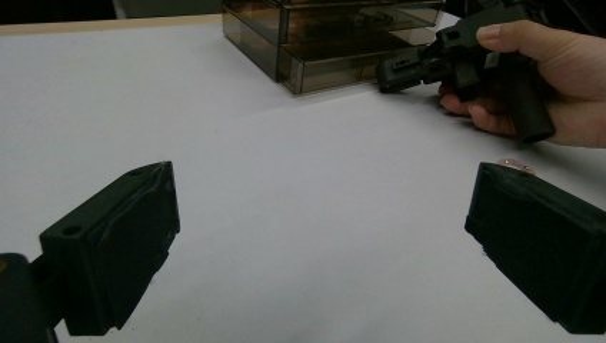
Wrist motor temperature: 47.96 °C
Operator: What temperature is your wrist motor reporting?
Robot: 47.96 °C
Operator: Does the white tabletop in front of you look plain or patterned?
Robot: plain
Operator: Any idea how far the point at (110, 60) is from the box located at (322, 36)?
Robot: roughly 8.2 inches
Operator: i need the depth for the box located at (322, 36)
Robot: roughly 11.9 inches
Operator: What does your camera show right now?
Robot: Two black gripper fingers reach over a white tabletop, with a see-through brown drawer unit at the back and a hand holding a black device on the right.
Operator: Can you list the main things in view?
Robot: tabletop, drawer unit, hand, black device, gripper fingers
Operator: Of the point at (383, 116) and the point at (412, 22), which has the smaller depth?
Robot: the point at (383, 116)
